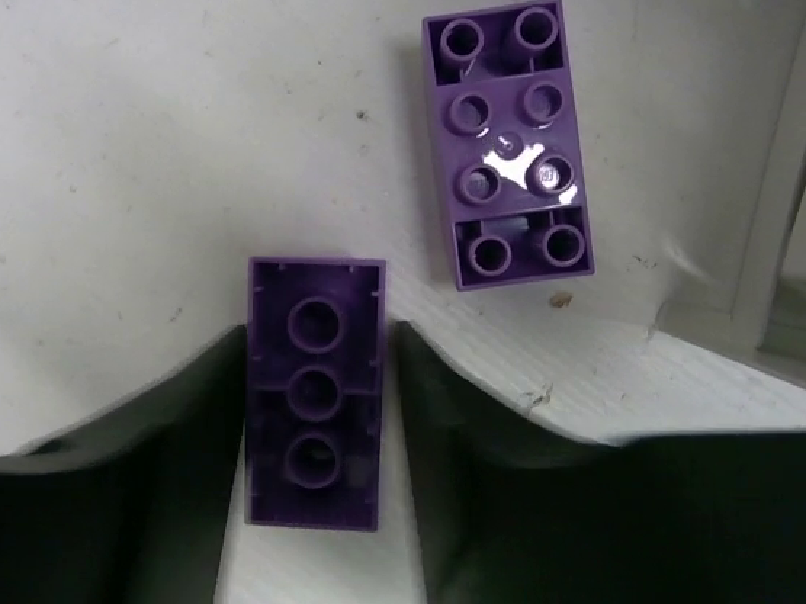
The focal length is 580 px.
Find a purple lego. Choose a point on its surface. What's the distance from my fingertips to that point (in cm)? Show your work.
Where the fingertips would meet: at (324, 333), depth ≈ 14.9 cm
Purple lego: at (497, 67), depth ≈ 13.3 cm
Forward = object depth - fingertip depth = 13.3 - 14.9 = -1.6 cm
Right of the fingertips ≈ 4.1 cm
Down from the fingertips ≈ -6.4 cm
Straight-line distance = √(forward² + right² + down²) = √((-1.6)² + 4.1² + (-6.4)²) = 7.8 cm
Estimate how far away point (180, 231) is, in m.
0.156
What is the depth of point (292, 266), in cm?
13.5
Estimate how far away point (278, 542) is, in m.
0.158
